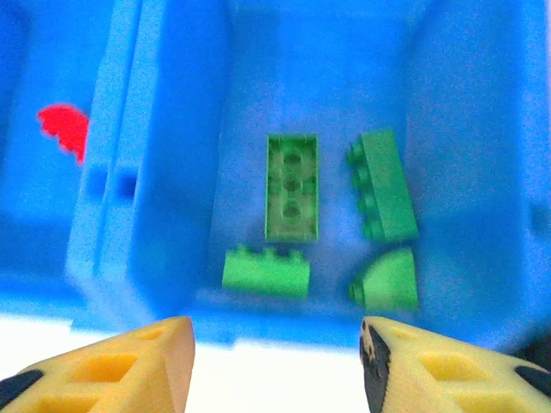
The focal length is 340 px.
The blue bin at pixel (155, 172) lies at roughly 12.9 centimeters from the camera.
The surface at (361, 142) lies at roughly 20.1 centimeters from the camera.
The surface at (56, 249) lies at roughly 22.5 centimeters from the camera.
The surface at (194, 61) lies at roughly 16.3 centimeters from the camera.
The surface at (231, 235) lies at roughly 22.2 centimeters from the camera.
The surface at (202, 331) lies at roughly 16.4 centimeters from the camera.
